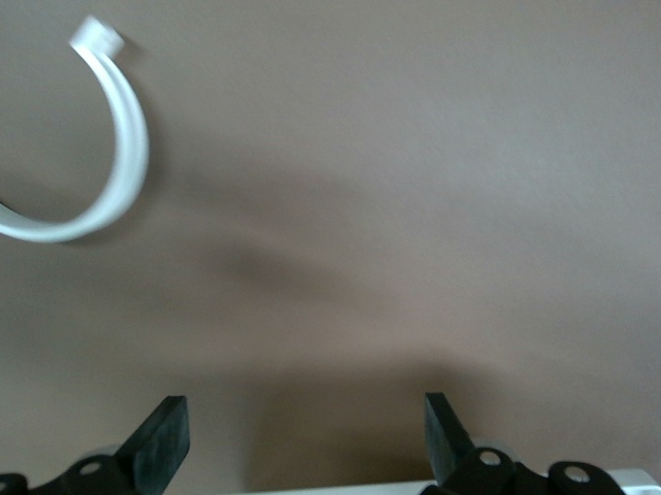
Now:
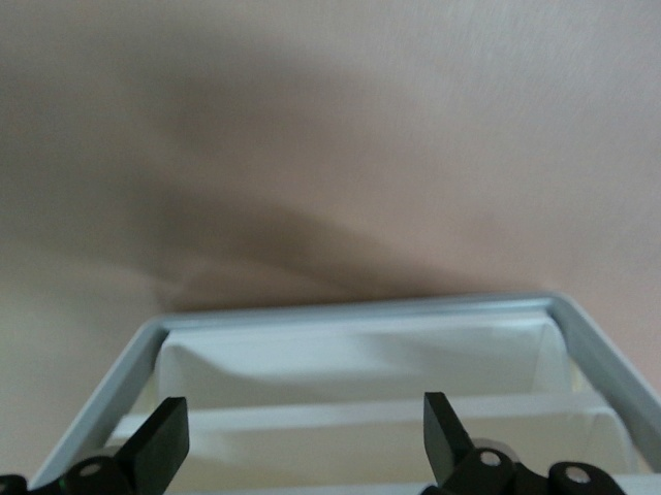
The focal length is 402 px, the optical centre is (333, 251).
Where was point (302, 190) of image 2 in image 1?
[356, 418]
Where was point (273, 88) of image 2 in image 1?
[343, 361]
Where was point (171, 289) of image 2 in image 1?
[256, 480]
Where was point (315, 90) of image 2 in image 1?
[368, 363]
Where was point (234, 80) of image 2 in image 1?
[320, 357]
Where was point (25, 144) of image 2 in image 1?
[179, 387]
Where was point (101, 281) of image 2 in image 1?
[206, 474]
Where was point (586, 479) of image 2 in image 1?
on the gripper
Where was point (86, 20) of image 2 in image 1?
[237, 325]
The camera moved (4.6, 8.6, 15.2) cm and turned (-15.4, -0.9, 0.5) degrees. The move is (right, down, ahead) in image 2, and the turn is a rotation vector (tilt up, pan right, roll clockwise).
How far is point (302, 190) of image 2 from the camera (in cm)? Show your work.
Match in image 1: (356, 418)
Lens distortion: small
With the camera's turn undone = (356, 418) rotated by (15.4, 0.9, -0.5) degrees = (361, 301)
Disparity in y = 301 - 190 = 111 px
Pixels from centre = 301 - 251 = 50 px
Depth = (focal length · move down - pixels from centre · move ahead) / disparity = (402 · 8.6 - 50 · 15.2) / 111 = (3457.2 - 760) / 111 = 2697.2 / 111 = 24.3 cm
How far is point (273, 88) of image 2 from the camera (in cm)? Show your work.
Match in image 1: (343, 361)
Lens distortion: small
With the camera's turn undone = (343, 361) rotated by (15.4, 0.9, -0.5) degrees = (349, 250)
Disparity in y = 250 - 88 = 162 px
Pixels from centre = 250 - 251 = -1 px
Depth = (focal length · move down - pixels from centre · move ahead) / disparity = (402 · 8.6 - (-1) · 15.2) / 162 = (3457.2 - (-15.2)) / 162 = 3472.4 / 162 = 21.4 cm
